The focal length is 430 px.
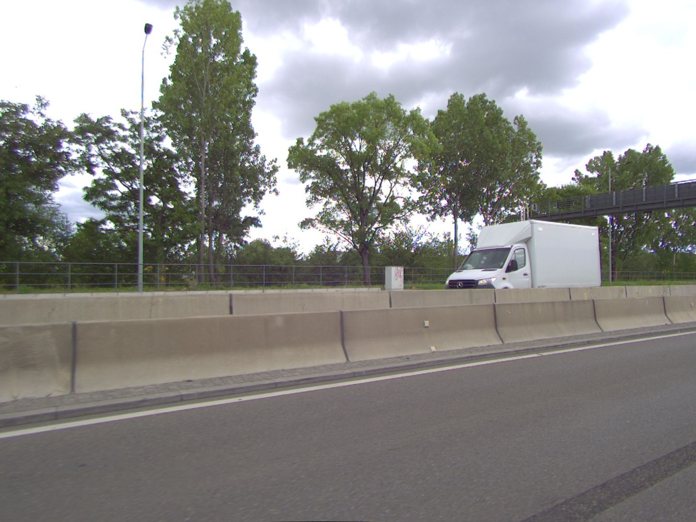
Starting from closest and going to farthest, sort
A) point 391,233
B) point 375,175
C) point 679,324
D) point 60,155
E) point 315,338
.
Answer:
point 315,338
point 679,324
point 60,155
point 375,175
point 391,233

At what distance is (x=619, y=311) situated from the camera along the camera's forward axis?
1110 centimetres

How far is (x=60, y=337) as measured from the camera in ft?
14.8

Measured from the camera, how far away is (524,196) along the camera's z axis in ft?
145

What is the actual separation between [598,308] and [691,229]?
76793mm

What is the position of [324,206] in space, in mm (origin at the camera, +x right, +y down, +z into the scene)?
(-2320, -4990, 41048)

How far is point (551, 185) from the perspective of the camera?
45568mm

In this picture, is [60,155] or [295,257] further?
[295,257]

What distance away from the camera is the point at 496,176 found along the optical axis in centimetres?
3896

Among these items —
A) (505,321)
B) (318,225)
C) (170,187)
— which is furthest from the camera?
(318,225)

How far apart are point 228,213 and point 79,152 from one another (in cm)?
893

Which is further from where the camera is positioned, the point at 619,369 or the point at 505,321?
the point at 505,321

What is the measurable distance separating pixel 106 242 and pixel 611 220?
201ft

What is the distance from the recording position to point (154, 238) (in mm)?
26106

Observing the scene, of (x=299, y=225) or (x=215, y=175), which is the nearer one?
(x=215, y=175)

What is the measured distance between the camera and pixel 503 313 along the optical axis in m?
8.64

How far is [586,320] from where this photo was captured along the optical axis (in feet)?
33.5

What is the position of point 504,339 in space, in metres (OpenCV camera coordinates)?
(2.98, 1.44, 8.33)

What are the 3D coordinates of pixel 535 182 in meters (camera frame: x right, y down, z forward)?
(19.48, -7.82, 45.85)

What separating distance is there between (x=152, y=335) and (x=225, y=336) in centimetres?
89

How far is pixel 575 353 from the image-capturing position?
24.8ft

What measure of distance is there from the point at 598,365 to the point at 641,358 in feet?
4.21

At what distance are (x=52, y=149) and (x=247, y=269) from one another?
1546 cm
